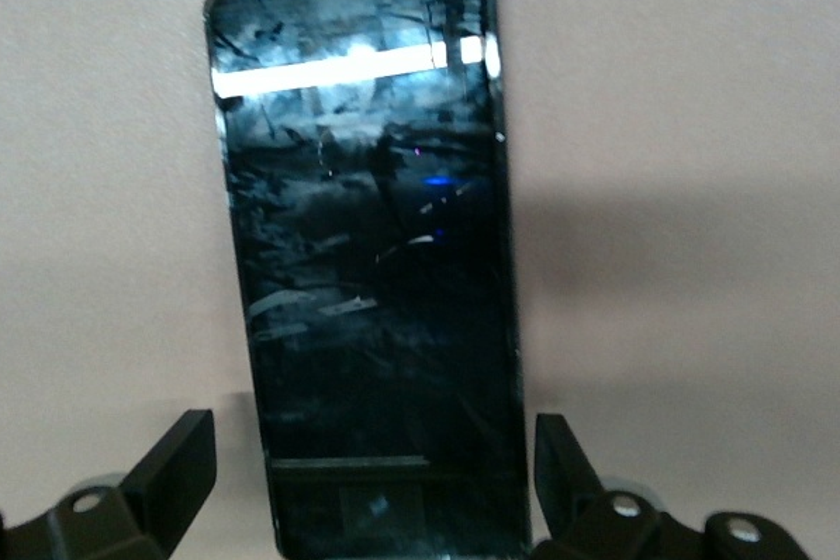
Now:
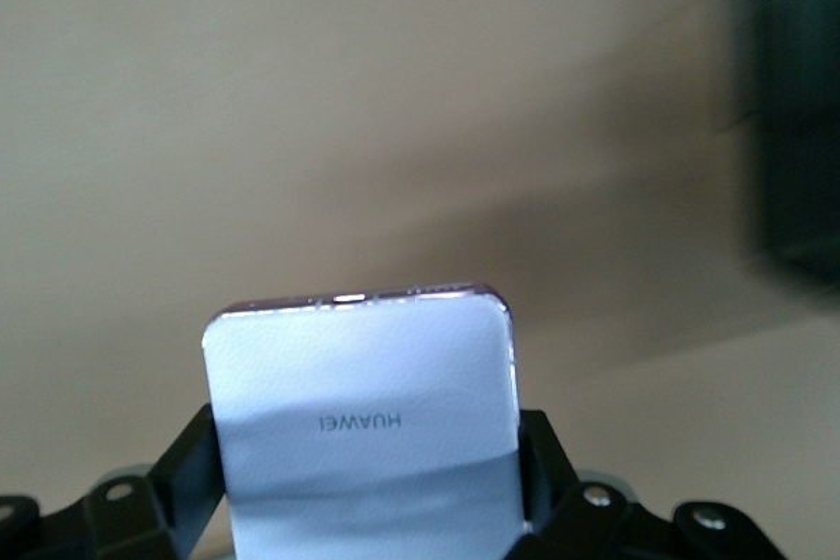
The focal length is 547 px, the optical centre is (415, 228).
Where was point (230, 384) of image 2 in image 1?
moved
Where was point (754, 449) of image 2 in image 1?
out of view
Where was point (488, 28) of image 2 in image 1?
out of view
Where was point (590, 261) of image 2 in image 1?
out of view
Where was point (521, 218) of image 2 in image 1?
out of view
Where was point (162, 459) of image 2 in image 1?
on the gripper
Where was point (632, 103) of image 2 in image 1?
out of view
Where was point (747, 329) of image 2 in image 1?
out of view
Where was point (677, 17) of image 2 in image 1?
out of view
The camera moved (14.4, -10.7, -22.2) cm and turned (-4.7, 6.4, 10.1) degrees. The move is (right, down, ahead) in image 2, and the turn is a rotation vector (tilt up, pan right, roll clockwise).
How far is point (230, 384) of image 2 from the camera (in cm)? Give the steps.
In image 1: it moved, so can't triangulate
Estimated depth ≈ 13.7 cm
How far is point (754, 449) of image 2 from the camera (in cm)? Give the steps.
In image 1: out of view, so can't triangulate
Estimated depth ≈ 42.6 cm
